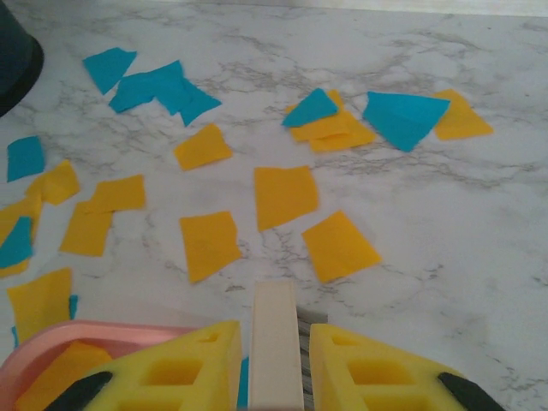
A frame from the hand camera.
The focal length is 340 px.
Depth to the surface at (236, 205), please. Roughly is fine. around 30 centimeters
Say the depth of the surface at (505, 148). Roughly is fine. around 30 centimeters
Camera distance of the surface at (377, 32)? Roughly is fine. around 41 centimeters
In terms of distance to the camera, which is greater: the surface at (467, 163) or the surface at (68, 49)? the surface at (68, 49)
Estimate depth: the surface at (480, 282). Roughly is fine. around 25 centimeters
